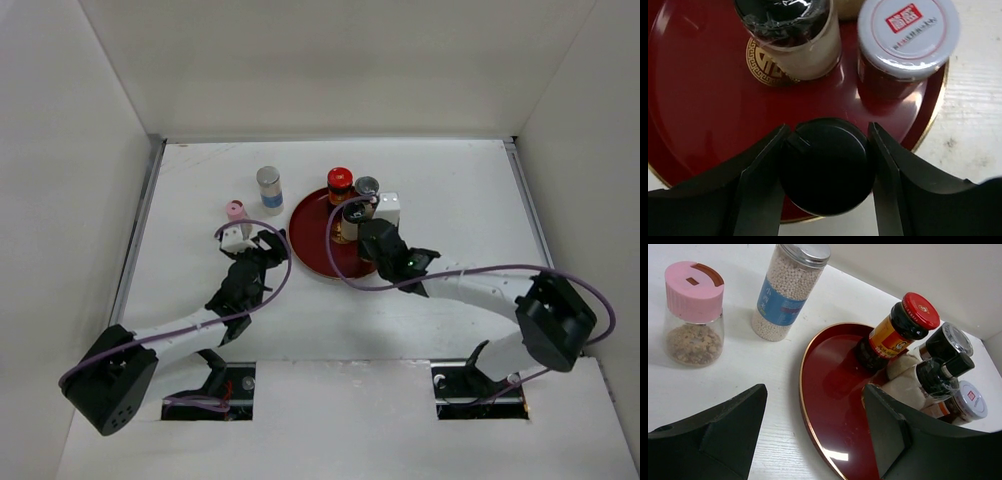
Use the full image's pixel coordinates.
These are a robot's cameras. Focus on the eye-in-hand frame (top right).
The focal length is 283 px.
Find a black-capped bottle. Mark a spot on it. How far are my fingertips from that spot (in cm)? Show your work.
Where the fingertips would meet: at (829, 130), depth ≈ 14.9 cm
Black-capped bottle: at (825, 170), depth ≈ 11.4 cm
Ahead = object depth − fingertip depth = 11.4 − 14.9 = -3.5 cm
Right of the fingertips ≈ 0.0 cm
Down from the fingertips ≈ 1.2 cm
Total distance = √(ahead² + right² + down²) = √((-3.5)² + 0.0² + 1.2²) = 3.7 cm
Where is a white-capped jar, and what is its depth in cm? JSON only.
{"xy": [909, 26], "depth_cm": 16.8}
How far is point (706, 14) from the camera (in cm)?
28.5
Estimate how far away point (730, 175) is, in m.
0.082
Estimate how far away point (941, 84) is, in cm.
23.4
